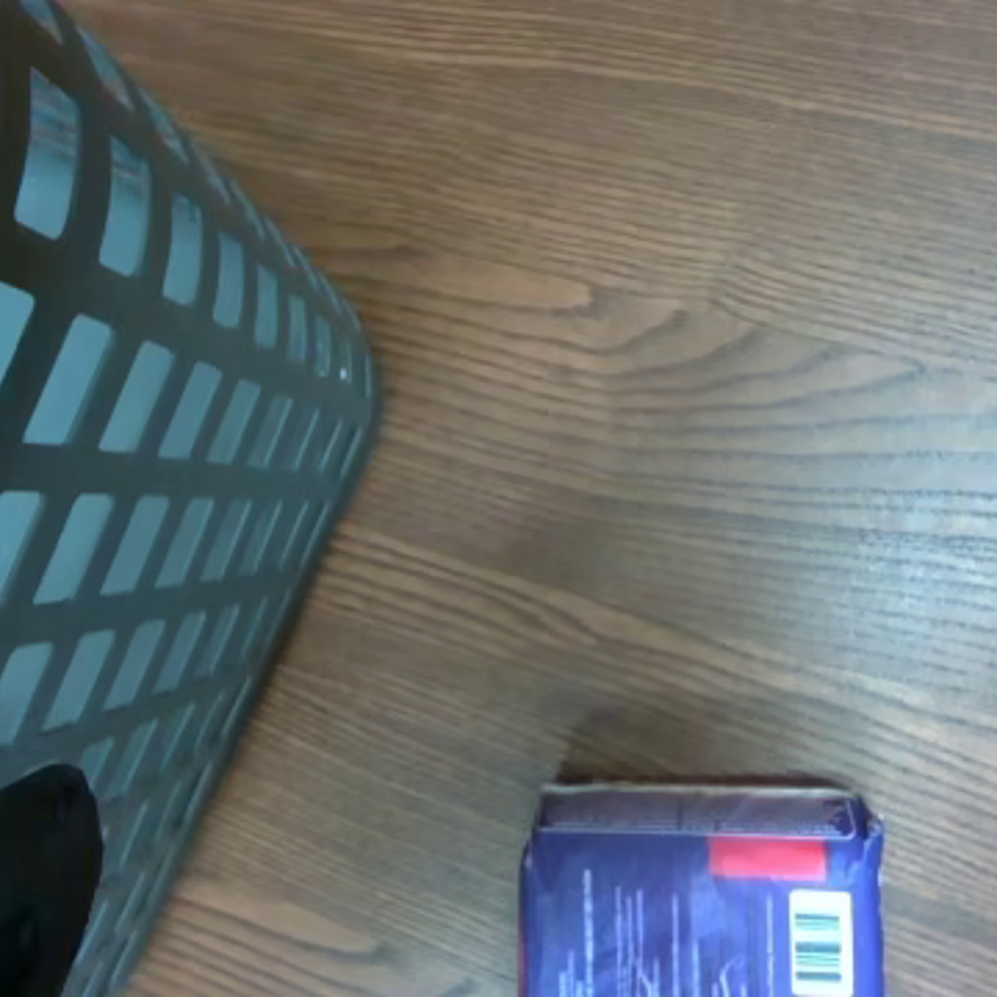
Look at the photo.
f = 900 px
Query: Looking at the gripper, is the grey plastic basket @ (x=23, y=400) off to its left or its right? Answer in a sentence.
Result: To grasp the grey plastic basket @ (x=23, y=400), the jaws have to slide left.
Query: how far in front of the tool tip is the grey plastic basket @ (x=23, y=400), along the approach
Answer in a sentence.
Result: In the pointing direction, the distance still to close between the jaws and the grey plastic basket @ (x=23, y=400) is 8.3 cm.
